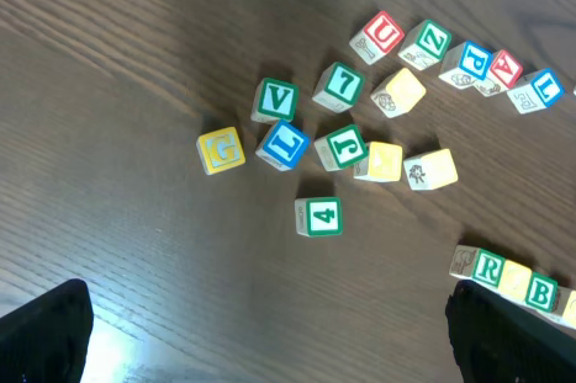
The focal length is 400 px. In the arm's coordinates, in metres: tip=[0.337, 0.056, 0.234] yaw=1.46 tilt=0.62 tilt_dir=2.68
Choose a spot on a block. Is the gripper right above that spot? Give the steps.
Block: at (218, 144)
Where the gripper would land: (193, 236)
Error right in the picture ≈ 0.015 m
Error up in the picture ≈ 0.072 m
Picture right, in the arm's axes = (cos(yaw), sin(yaw)) = (cos(1.46), sin(1.46)) = (0.111, 0.994)
Picture up, in the arm's axes = (-sin(yaw), cos(yaw)) = (-0.994, 0.111)
Move = error right · picture right + error up · picture up = 0.015 · (0.111, 0.994) + 0.072 · (-0.994, 0.111) = (-0.070, 0.023) m
Target = tip + move = (0.337, 0.056) + (-0.070, 0.023) = (0.267, 0.079) m
Length of the move = √((-0.070)² + 0.023²) = 0.074 m
Lined up (within 0.02 m)? 0.074 ≥ 0.02, so no
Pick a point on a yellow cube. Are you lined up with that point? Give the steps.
Yellow cube: at (400, 92)
Where the gripper would land: (193, 236)
Error right in the picture ≈ 0.171 m
Error up in the picture ≈ 0.125 m
Picture right, in the arm's axes = (cos(yaw), sin(yaw)) = (cos(1.46), sin(1.46)) = (0.111, 0.994)
Picture up, in the arm's axes = (-sin(yaw), cos(yaw)) = (-0.994, 0.111)
Move = error right · picture right + error up · picture up = 0.171 · (0.111, 0.994) + 0.125 · (-0.994, 0.111) = (-0.105, 0.184) m
Target = tip + move = (0.337, 0.056) + (-0.105, 0.184) = (0.232, 0.240) m
Length of the move = √((-0.105)² + 0.184²) = 0.212 m
Lined up (within 0.02 m)? 0.212 ≥ 0.02, so no
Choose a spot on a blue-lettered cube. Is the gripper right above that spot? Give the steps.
Blue-lettered cube: at (281, 149)
Where the gripper would land: (193, 236)
Error right in the picture ≈ 0.066 m
Error up in the picture ≈ 0.071 m
Picture right, in the arm's axes = (cos(yaw), sin(yaw)) = (cos(1.46), sin(1.46)) = (0.111, 0.994)
Picture up, in the arm's axes = (-sin(yaw), cos(yaw)) = (-0.994, 0.111)
Move = error right · picture right + error up · picture up = 0.066 · (0.111, 0.994) + 0.071 · (-0.994, 0.111) = (-0.063, 0.073) m
Target = tip + move = (0.337, 0.056) + (-0.063, 0.073) = (0.274, 0.129) m
Length of the move = √((-0.063)² + 0.073²) = 0.096 m
Lined up (within 0.02 m)? 0.096 ≥ 0.02, so no
